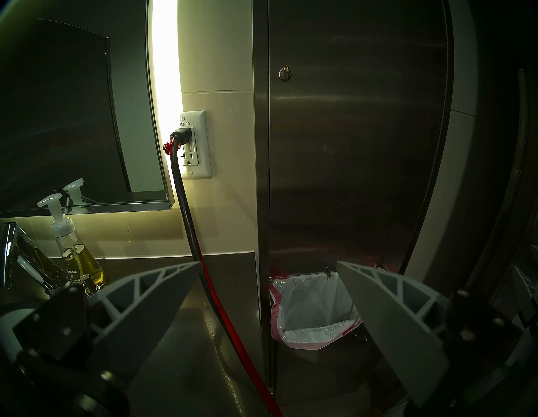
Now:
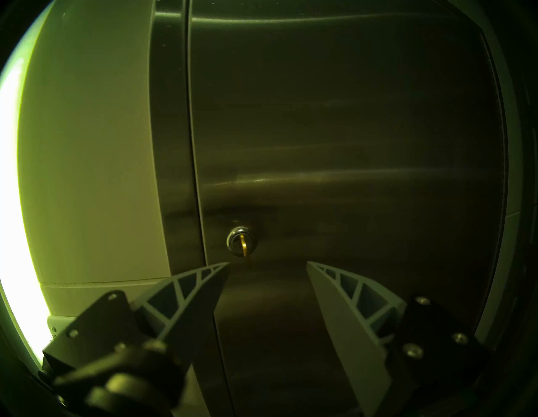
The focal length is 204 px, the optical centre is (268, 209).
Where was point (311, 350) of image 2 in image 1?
[310, 141]
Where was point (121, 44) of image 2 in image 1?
out of view
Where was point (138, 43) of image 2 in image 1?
out of view
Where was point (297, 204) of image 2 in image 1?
[308, 61]
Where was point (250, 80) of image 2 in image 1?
[292, 9]
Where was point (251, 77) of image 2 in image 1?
[292, 8]
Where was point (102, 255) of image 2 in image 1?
[223, 76]
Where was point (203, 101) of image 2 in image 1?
[273, 16]
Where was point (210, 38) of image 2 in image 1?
out of view
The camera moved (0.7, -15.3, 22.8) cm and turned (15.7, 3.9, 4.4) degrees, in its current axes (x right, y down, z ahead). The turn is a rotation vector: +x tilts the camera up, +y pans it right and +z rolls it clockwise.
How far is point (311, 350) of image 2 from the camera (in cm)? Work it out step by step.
Match in image 1: (310, 141)
Lens distortion: too large to triangulate
Estimated depth ≈ 17.3 cm
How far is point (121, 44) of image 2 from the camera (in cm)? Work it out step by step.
Match in image 1: out of view, so can't triangulate
Estimated depth ≈ 10.8 cm
